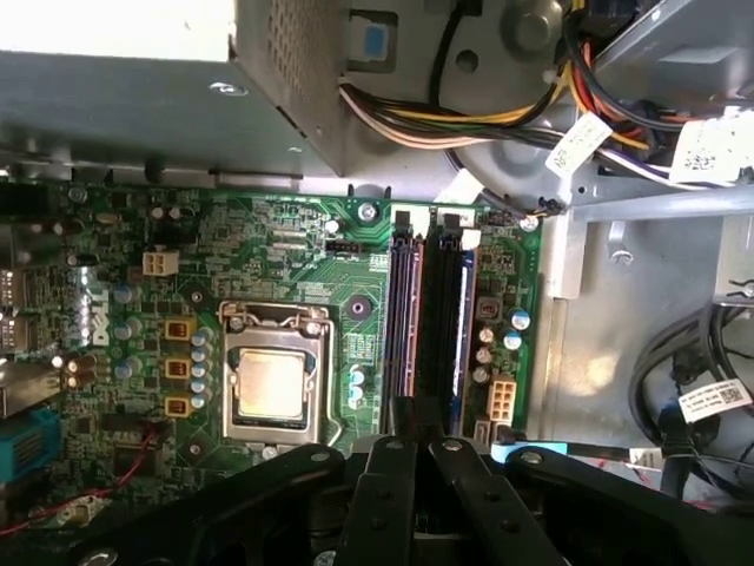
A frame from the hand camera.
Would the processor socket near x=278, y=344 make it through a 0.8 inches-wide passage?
No.
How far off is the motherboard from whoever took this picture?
About 8.3 inches.
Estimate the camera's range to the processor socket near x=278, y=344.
About 8.4 inches.
